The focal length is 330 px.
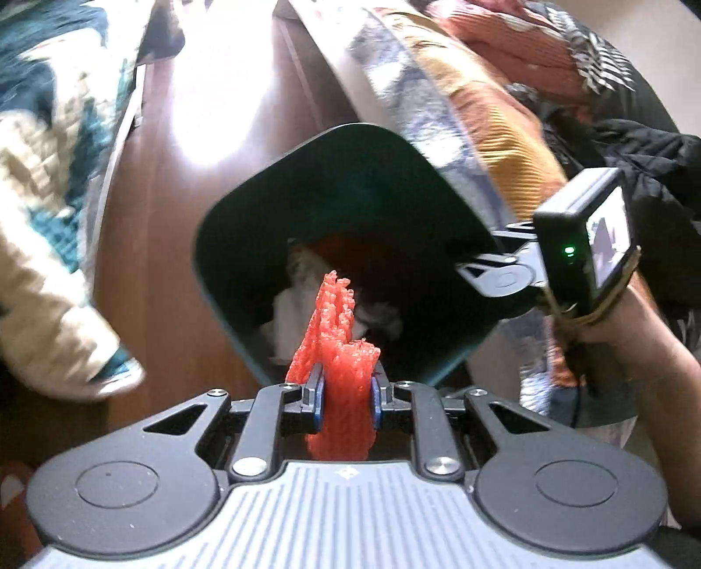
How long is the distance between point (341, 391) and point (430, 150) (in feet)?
1.366

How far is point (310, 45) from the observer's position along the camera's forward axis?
1.062 metres

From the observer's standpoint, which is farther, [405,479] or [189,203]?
[189,203]

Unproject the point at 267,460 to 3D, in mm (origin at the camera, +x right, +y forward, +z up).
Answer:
(-17, 61, -36)

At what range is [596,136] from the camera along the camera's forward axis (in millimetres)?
439

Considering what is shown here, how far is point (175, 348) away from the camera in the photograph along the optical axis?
1.392ft

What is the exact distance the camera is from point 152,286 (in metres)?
0.445

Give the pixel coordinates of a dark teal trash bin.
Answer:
[245, 210]

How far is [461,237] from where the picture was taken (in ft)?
0.893

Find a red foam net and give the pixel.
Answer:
(337, 342)

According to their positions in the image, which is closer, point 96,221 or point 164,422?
point 164,422

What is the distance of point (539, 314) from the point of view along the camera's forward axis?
12.40 inches

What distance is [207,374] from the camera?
0.432 m

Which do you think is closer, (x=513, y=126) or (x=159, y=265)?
(x=513, y=126)

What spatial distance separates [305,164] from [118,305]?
14.51 inches

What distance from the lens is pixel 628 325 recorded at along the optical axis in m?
0.161

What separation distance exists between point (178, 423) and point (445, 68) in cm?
54.6

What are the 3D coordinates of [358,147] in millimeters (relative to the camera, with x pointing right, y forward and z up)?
(8, 260, 124)

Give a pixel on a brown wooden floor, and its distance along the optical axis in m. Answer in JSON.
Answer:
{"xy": [175, 219], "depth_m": 0.510}

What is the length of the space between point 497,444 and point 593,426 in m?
0.311
